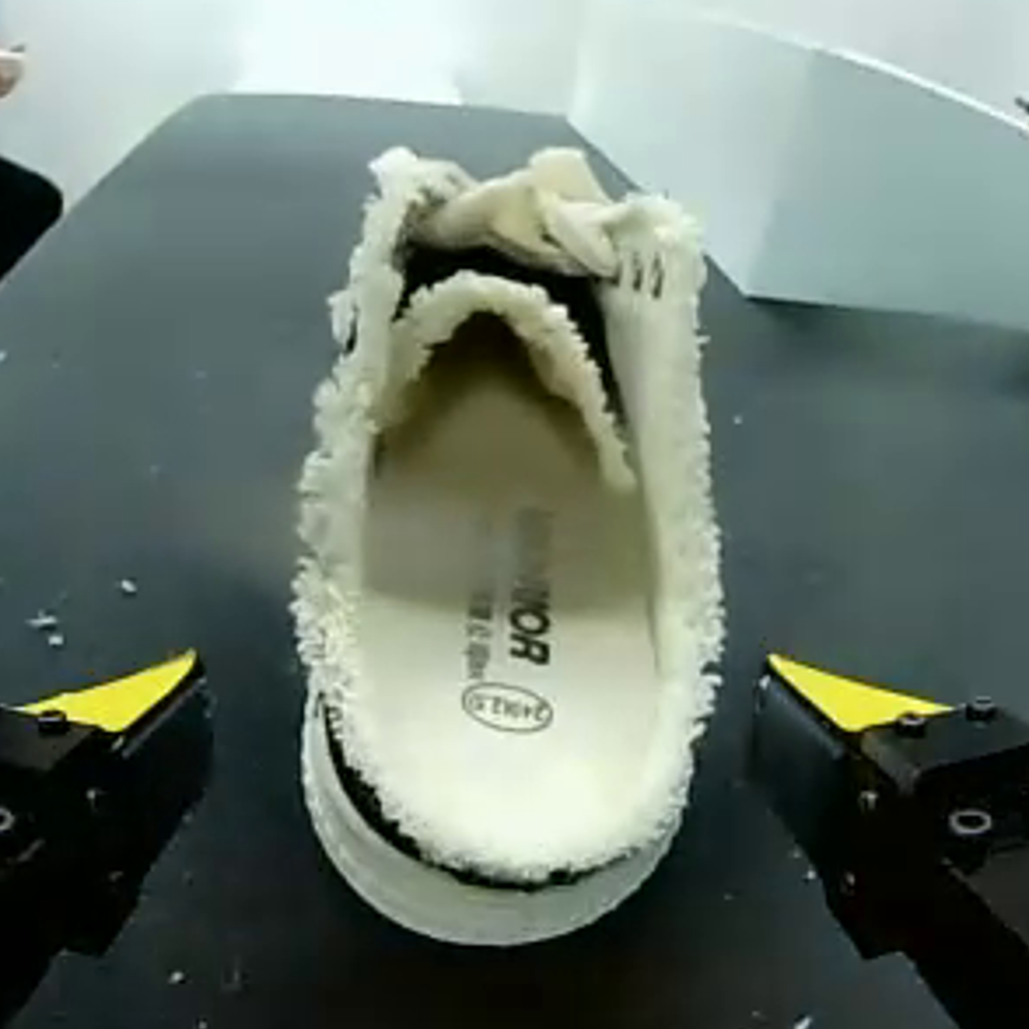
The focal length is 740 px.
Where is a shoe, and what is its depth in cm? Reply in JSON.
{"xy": [505, 600], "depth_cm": 15.7}
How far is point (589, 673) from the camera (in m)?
0.142
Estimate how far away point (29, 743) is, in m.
0.065
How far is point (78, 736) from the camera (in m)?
0.070
